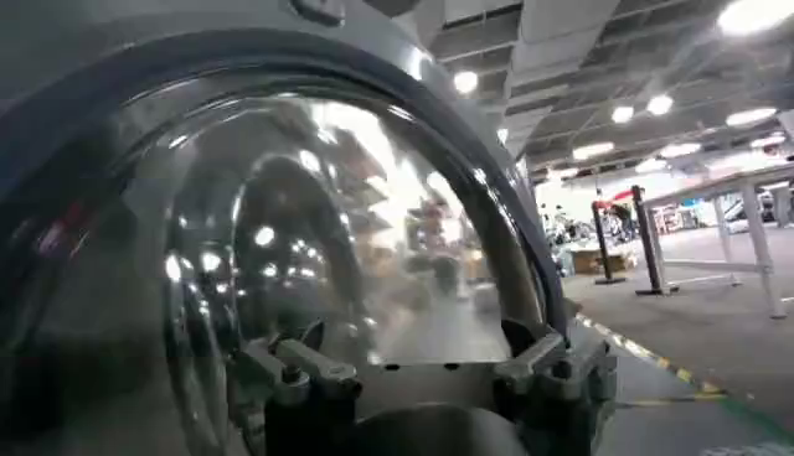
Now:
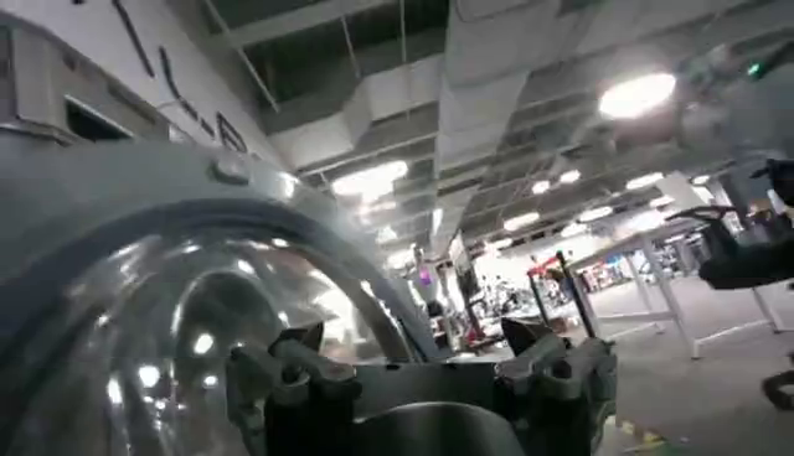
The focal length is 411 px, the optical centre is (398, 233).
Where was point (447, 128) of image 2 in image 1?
[527, 37]
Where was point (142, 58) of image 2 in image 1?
out of view
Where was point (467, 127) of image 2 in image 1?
[550, 37]
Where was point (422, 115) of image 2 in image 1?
[499, 20]
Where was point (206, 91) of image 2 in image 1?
out of view
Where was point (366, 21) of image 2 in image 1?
out of view
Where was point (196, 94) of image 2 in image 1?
out of view
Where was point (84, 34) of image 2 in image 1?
out of view
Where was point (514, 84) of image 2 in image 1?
out of view
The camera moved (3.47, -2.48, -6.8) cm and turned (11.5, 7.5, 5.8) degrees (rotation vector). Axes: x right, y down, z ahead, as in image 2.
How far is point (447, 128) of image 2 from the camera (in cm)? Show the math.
In image 1: (527, 37)
Lens distortion: small
With the camera's turn undone = (527, 37) rotated by (-11.5, -7.5, -5.8) degrees = (449, 126)
Disparity in x = 449 - 447 = 2 px, too small to triangulate
Depth by eye ≈ 598.9 cm
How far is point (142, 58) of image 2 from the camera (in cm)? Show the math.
In image 1: out of view, so can't triangulate
Depth by eye ≈ 238.7 cm
